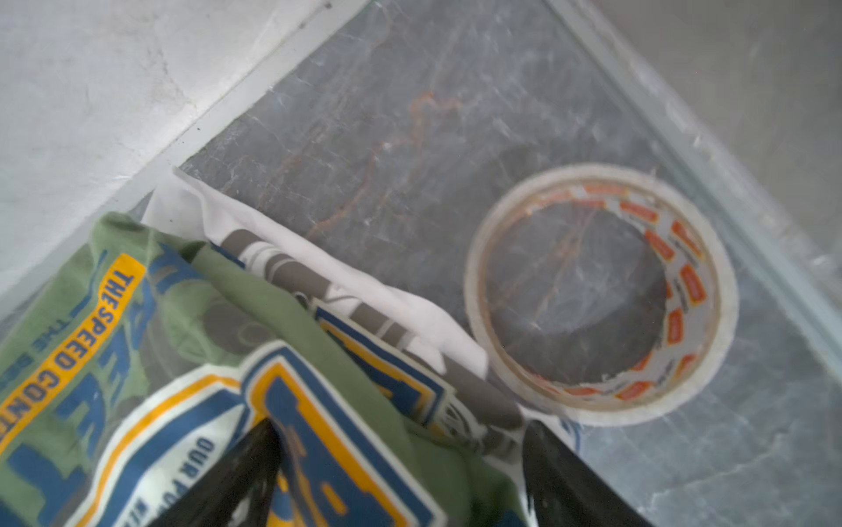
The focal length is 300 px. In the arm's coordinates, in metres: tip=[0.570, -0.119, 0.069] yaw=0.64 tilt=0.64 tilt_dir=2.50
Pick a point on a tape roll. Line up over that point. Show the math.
Tape roll: at (601, 291)
Where the gripper would land: (401, 431)
Offset right in the image: about 0.080 m
Offset up in the image: about 0.042 m
Image right, in the arm's axes = (cos(yaw), sin(yaw)) = (cos(0.64), sin(0.64)) = (0.802, 0.597)
Image up, in the arm's axes = (-sin(yaw), cos(yaw)) = (-0.597, 0.802)
Move = offset right * image right + offset up * image up = 0.080 * (0.802, 0.597) + 0.042 * (-0.597, 0.802) = (0.039, 0.081) m
Target = tip + move = (0.570, -0.119) + (0.039, 0.081) = (0.609, -0.038) m
Length of the move = sqrt(0.039^2 + 0.081^2) = 0.090 m
Lined up before the move (within 0.02 m)? 0.090 >= 0.02, so no
